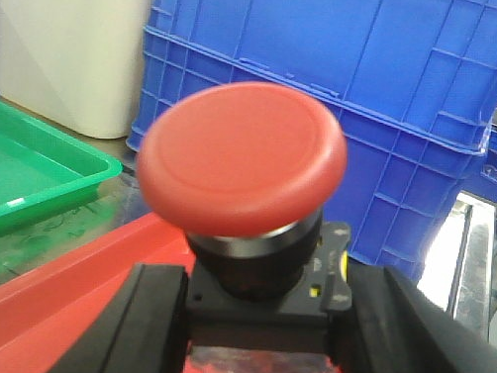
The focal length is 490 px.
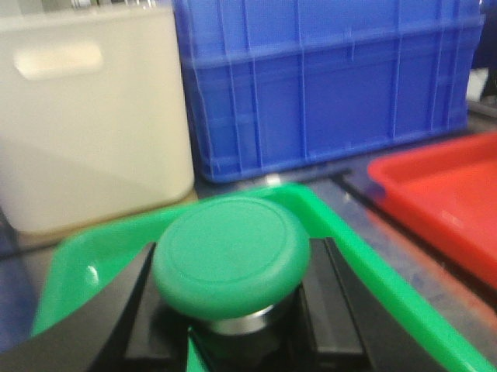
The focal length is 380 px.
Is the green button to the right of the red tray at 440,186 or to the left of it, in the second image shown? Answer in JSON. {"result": "left"}
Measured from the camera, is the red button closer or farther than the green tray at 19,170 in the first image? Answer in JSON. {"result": "closer"}
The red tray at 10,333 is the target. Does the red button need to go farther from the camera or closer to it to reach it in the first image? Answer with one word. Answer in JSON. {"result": "farther"}
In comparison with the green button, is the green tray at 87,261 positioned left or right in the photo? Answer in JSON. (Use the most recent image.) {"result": "left"}
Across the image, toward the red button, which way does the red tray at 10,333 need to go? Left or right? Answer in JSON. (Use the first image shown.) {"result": "right"}
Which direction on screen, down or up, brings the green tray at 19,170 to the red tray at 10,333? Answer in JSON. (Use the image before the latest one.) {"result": "down"}
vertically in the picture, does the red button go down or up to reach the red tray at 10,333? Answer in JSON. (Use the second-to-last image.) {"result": "down"}
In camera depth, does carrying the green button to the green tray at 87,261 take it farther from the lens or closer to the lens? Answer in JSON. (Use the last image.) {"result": "farther"}
